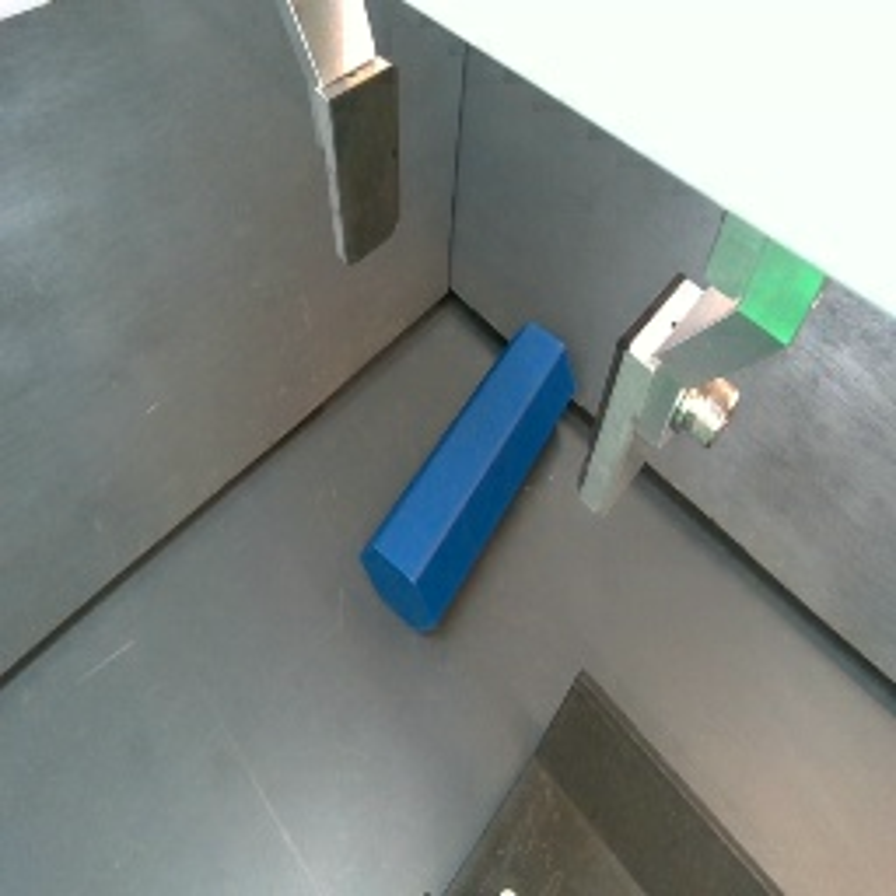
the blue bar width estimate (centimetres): 5
